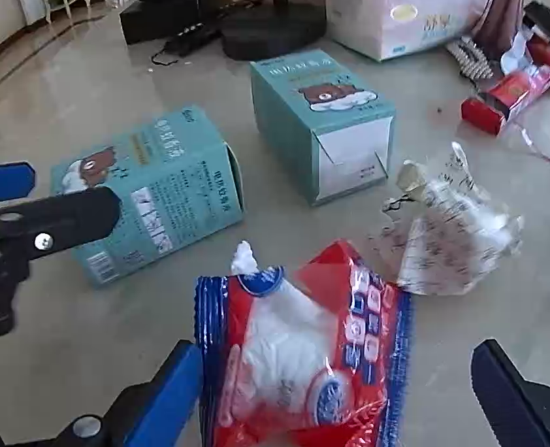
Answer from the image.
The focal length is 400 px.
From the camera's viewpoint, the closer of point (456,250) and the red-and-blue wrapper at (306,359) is the red-and-blue wrapper at (306,359).
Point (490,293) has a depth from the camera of 15.4cm.
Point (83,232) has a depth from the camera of 11.5cm.
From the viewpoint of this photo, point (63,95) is 35.7cm away.
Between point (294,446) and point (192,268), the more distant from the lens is point (192,268).
